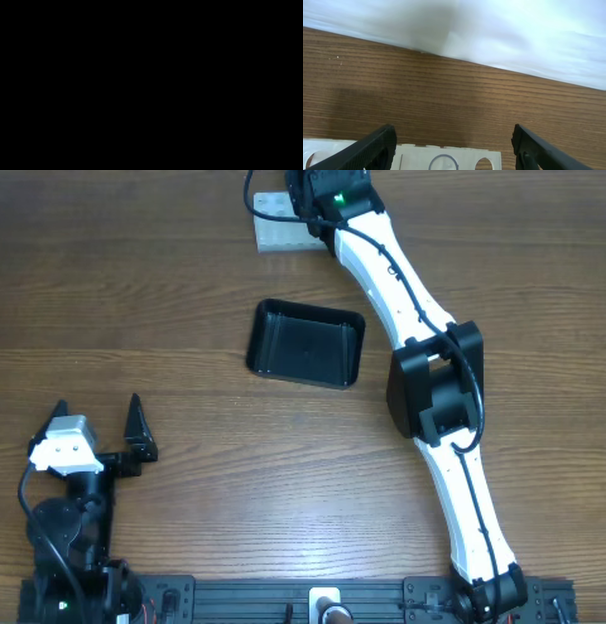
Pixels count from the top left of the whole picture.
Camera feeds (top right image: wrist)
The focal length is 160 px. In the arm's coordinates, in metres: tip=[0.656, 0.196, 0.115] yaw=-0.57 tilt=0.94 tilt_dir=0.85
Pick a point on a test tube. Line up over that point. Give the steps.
Test tube: at (443, 163)
Going straight down, the gripper lands at: (434, 145)
Offset right in the image ≈ -0.002 m
Offset up in the image ≈ -0.018 m
Image right, in the arm's axes = (cos(yaw), sin(yaw)) = (cos(-0.57), sin(-0.57)) = (0.842, -0.540)
Image up, in the arm's axes = (-sin(yaw), cos(yaw)) = (0.540, 0.842)
Move = offset right * image right + offset up * image up = -0.002 * (0.842, -0.540) + (-0.018) * (0.540, 0.842) = (-0.011, -0.014) m
Goal = tip + move = (0.656, 0.196) + (-0.011, -0.014) = (0.645, 0.182) m
Length of the move = sqrt((-0.011)^2 + (-0.014)^2) = 0.018 m
Lined up to begin with (within 0.02 m)? 0.018 < 0.02, so yes
